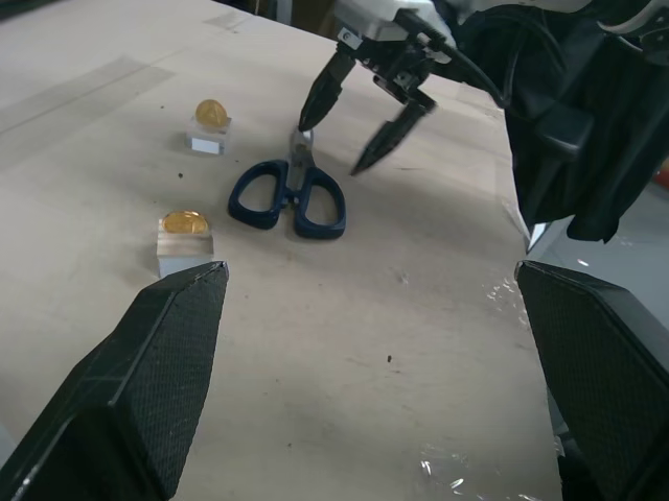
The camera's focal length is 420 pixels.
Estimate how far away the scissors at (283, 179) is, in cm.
30.2
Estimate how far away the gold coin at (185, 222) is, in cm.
22.0
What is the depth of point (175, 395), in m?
0.069
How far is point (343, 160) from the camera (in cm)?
35.1
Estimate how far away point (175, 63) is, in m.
0.420
